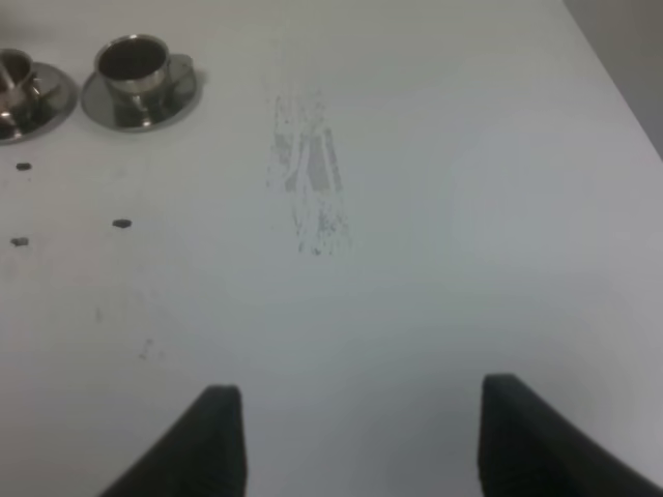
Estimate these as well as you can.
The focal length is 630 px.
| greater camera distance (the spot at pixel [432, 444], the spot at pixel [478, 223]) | spot at pixel [478, 223] |
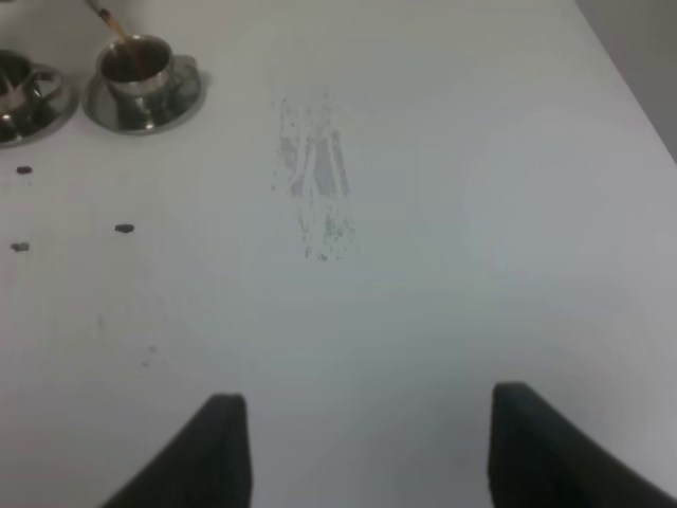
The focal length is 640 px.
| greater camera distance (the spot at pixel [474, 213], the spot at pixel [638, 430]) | spot at pixel [474, 213] |
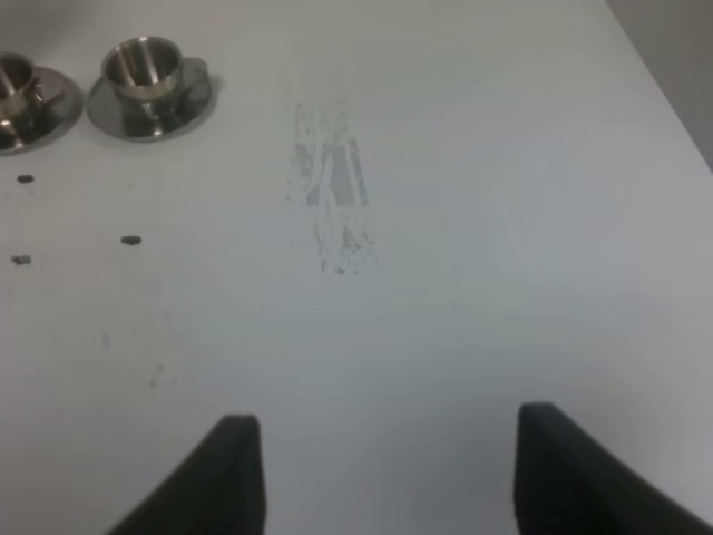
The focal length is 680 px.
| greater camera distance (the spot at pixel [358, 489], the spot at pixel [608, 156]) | spot at pixel [608, 156] |
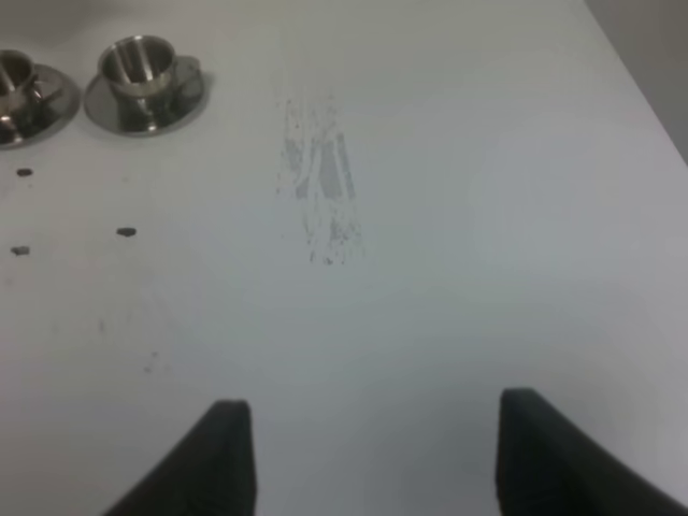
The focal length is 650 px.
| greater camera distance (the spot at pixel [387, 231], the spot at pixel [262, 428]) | spot at pixel [387, 231] |
